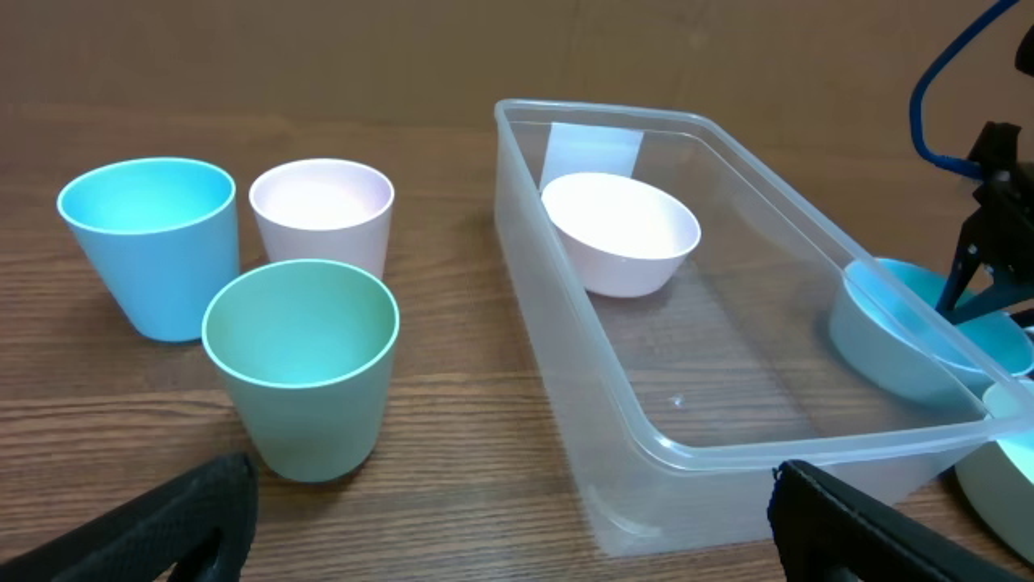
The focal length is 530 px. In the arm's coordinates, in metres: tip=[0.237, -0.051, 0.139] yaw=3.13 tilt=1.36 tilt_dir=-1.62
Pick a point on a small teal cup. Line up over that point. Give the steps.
Small teal cup: at (149, 210)
Spot straight below the gripper: below the image
Offset right in the image ≈ -0.195 m
Offset up in the image ≈ 0.207 m
Image right, in the arm's axes = (cos(yaw), sin(yaw)) = (cos(3.13), sin(3.13)) = (-1.000, 0.012)
Image up, in the arm's axes = (-sin(yaw), cos(yaw)) = (-0.012, -1.000)
Move = offset right × image right + offset up × image up = -0.195 × (-1.000, 0.012) + 0.207 × (-0.012, -1.000) = (0.193, -0.209) m
Target = tip + move = (0.237, -0.051) + (0.193, -0.209) = (0.430, -0.260) m
Length of the move = √(0.193² + (-0.209)²) = 0.284 m
Lined up before the move (within 0.02 m)? 0.284 ≥ 0.02, so no
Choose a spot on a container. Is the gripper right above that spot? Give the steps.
Container: at (701, 385)
Spot straight below the gripper: below the image
Offset right in the image ≈ 0.145 m
Offset up in the image ≈ 0.173 m
Image right, in the arm's axes = (cos(yaw), sin(yaw)) = (cos(3.13), sin(3.13)) = (-1.000, 0.012)
Image up, in the arm's axes = (-sin(yaw), cos(yaw)) = (-0.012, -1.000)
Move = offset right × image right + offset up × image up = 0.145 × (-1.000, 0.012) + 0.173 × (-0.012, -1.000) = (-0.147, -0.171) m
Target = tip + move = (0.237, -0.051) + (-0.147, -0.171) = (0.090, -0.222) m
Length of the move = √((-0.147)² + (-0.171)²) = 0.225 m
Lined up (within 0.02 m)? 0.225 ≥ 0.02, so no
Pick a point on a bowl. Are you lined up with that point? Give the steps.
Bowl: at (626, 227)
Spot straight below the gripper: below the image
Offset right in the image ≈ 0.112 m
Offset up in the image ≈ 0.321 m
Image right, in the arm's axes = (cos(yaw), sin(yaw)) = (cos(3.13), sin(3.13)) = (-1.000, 0.012)
Image up, in the arm's axes = (-sin(yaw), cos(yaw)) = (-0.012, -1.000)
Move = offset right × image right + offset up × image up = 0.112 × (-1.000, 0.012) + 0.321 × (-0.012, -1.000) = (-0.116, -0.320) m
Target = tip + move = (0.237, -0.051) + (-0.116, -0.320) = (0.121, -0.371) m
Length of the move = √((-0.116)² + (-0.320)²) = 0.340 m
Lined up (within 0.02 m)? 0.340 ≥ 0.02, so no
